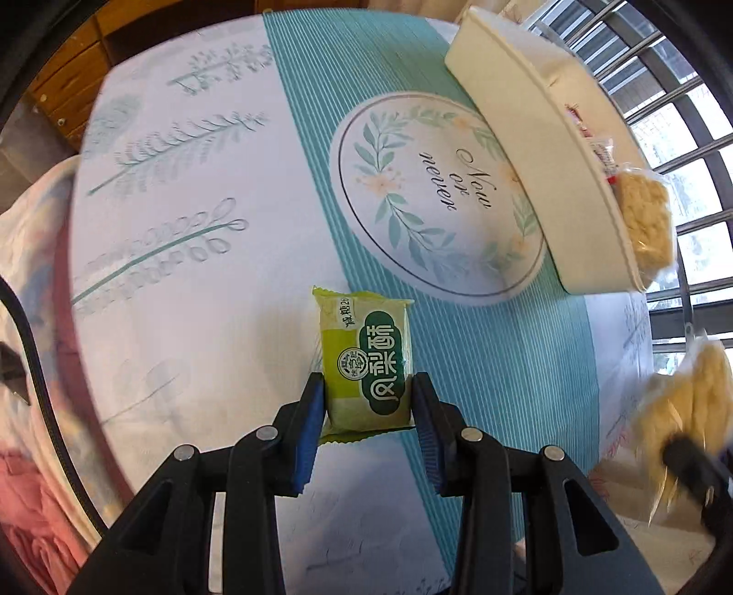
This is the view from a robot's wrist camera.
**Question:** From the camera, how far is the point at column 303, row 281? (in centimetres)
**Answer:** 15.9

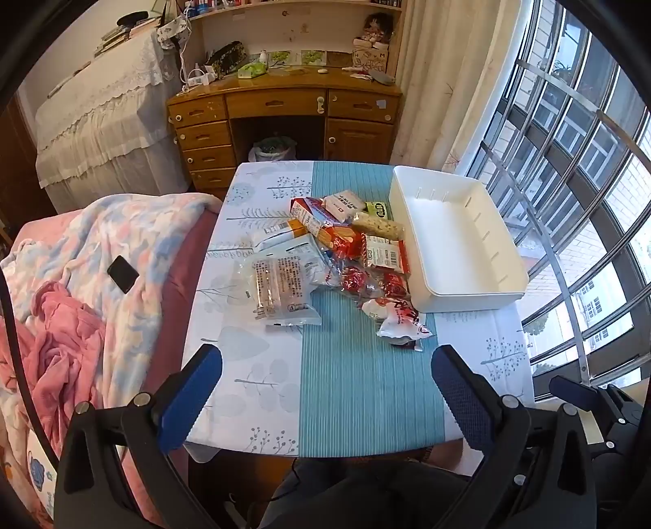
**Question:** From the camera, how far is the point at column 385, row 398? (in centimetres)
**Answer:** 34.4

